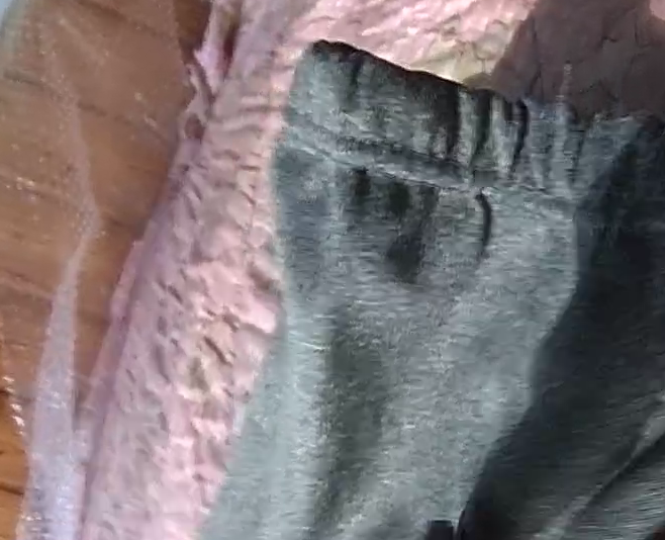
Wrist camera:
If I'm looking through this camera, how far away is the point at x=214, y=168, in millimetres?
Around 606 millimetres.
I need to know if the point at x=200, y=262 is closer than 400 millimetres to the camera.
No.
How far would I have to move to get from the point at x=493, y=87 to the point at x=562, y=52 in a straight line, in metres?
Around 0.04 metres.
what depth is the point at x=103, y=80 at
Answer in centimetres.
Around 65 centimetres.
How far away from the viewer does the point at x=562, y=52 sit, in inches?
Around 9 inches.
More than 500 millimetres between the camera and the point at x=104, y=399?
Yes.
